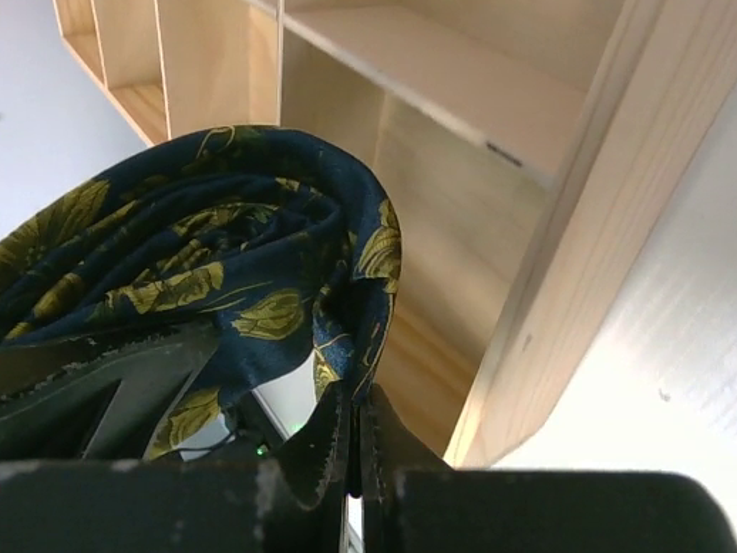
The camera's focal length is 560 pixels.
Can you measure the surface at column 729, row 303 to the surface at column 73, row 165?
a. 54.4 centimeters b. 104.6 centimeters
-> a
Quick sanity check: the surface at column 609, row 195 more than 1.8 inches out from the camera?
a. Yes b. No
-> a
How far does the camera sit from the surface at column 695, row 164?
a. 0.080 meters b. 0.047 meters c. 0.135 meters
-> c
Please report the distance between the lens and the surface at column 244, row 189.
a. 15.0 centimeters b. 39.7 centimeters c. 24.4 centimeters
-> a
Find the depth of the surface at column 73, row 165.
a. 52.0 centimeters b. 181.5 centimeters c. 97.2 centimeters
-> a
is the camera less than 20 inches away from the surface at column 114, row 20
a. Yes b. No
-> a
